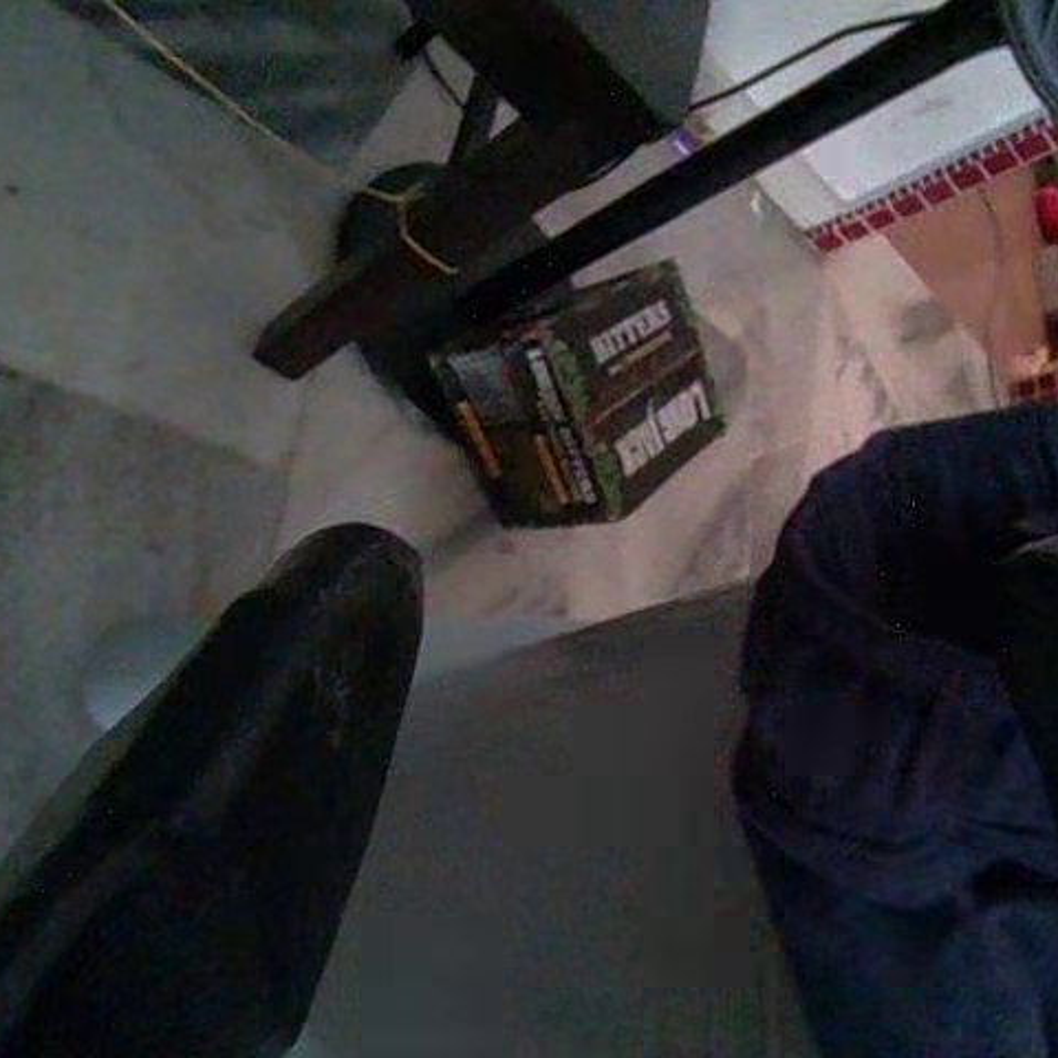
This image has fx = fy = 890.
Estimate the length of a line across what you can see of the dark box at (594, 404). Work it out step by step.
True size ≈ 27.7 cm
Edges: (465, 448), (707, 367)
Apparent size = √((707 - 465)² + (448 - 367)²) = 255 px
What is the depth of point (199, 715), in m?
0.06
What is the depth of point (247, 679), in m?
0.07
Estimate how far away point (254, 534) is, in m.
0.74
